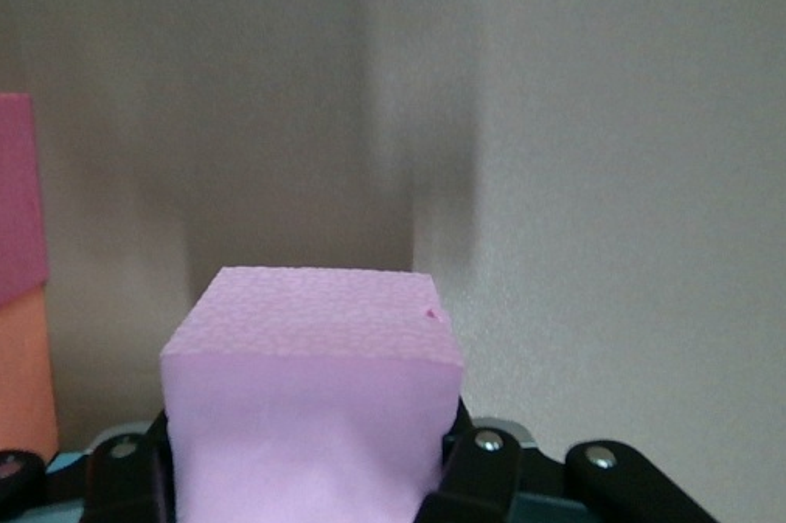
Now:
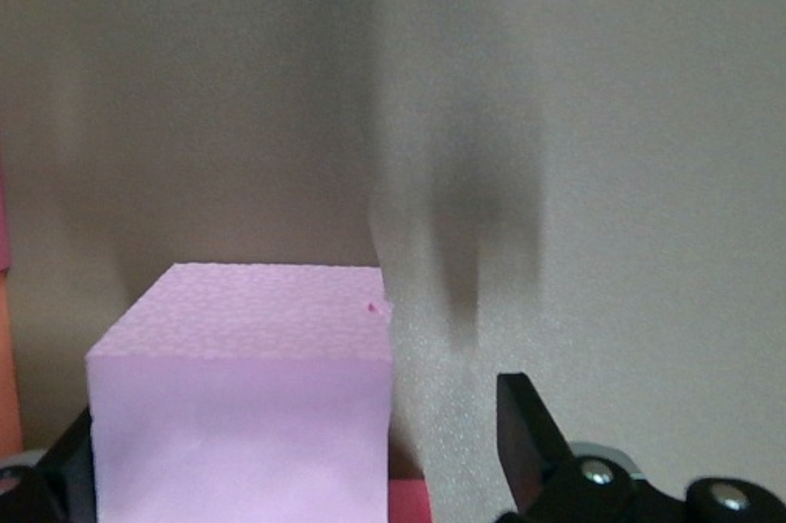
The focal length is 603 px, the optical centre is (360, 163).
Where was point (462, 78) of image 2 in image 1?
[459, 107]
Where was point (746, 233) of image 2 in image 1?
[721, 247]
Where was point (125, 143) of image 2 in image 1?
[152, 167]
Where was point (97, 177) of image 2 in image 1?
[127, 198]
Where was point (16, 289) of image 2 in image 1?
[53, 300]
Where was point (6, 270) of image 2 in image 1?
[45, 283]
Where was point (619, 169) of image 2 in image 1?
[603, 189]
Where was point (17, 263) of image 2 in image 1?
[54, 276]
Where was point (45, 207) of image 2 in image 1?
[80, 225]
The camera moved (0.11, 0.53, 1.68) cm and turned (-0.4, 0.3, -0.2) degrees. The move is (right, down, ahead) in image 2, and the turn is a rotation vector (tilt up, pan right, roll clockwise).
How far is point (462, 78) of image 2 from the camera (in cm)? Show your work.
In image 1: (459, 107)
Lens distortion: small
With the camera's turn undone = (459, 107) rotated by (0.4, -0.3, 0.2) degrees = (456, 103)
Disparity in y = 103 - 78 = 25 px
Pixels from centre = 103 - 163 = -60 px
Depth = (focal length · move down - pixels from centre · move ahead) / disparity = (603 · 0.53 - (-60) · 1.68) / 25 = (319.59 - (-100.8)) / 25 = 420.39 / 25 = 16.8 cm
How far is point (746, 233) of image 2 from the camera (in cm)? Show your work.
In image 1: (721, 247)
Lens distortion: small
With the camera's turn undone = (721, 247) rotated by (0.4, -0.3, 0.2) degrees = (716, 244)
Disparity in x = 716 - 746 = -30 px
Pixels from centre = 716 - 360 = 356 px
Depth = (focal length · move right - pixels from centre · move ahead) / disparity = (603 · 0.11 - 356 · 1.68) / (-30) = (66.33 - 598.08) / (-30) = -531.75 / (-30) = 17.7 cm
